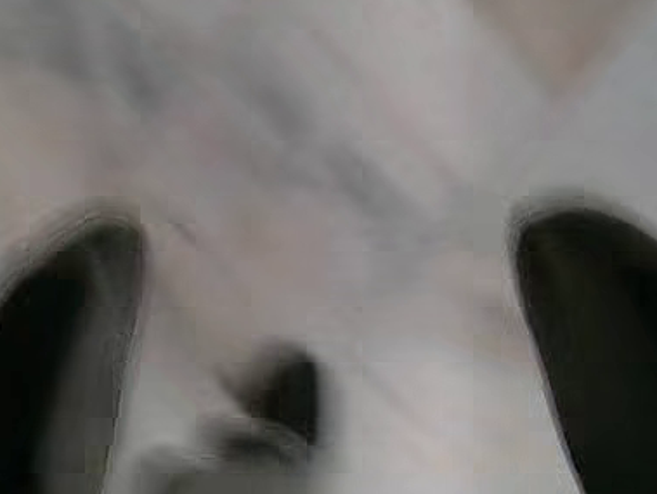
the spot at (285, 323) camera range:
64.1 centimetres.
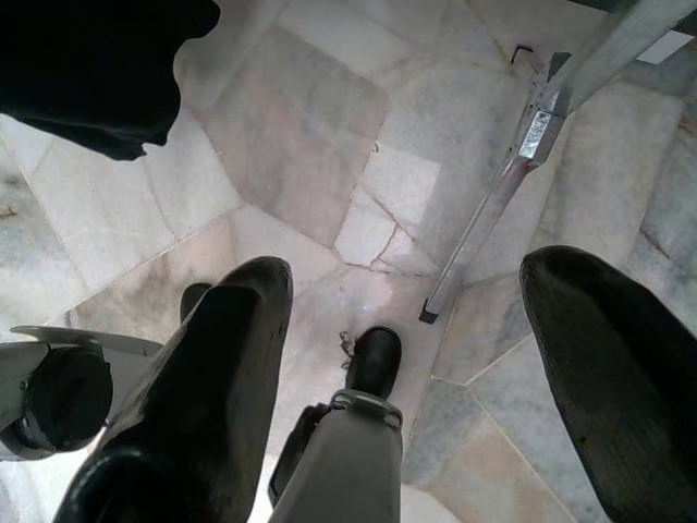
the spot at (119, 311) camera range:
72.2 centimetres.
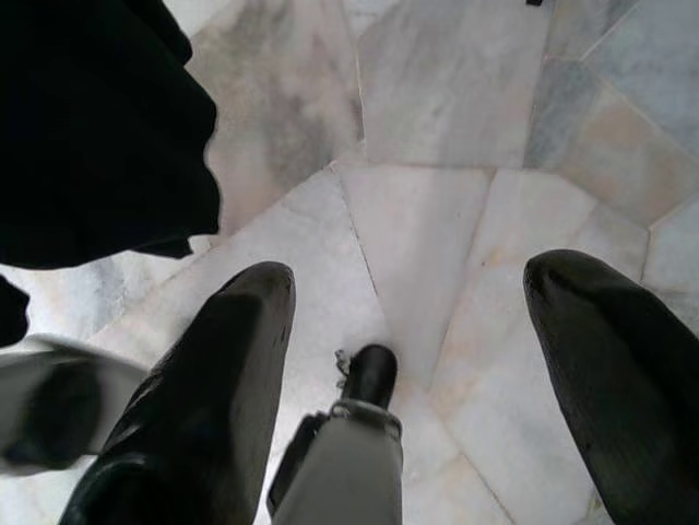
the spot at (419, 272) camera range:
66.2 centimetres.
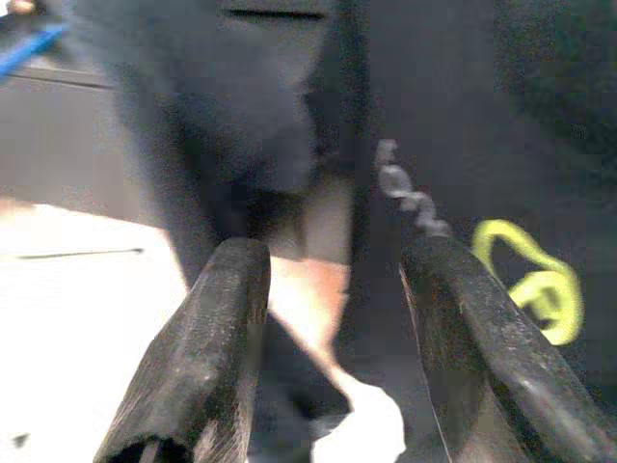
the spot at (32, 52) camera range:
43.8 centimetres.
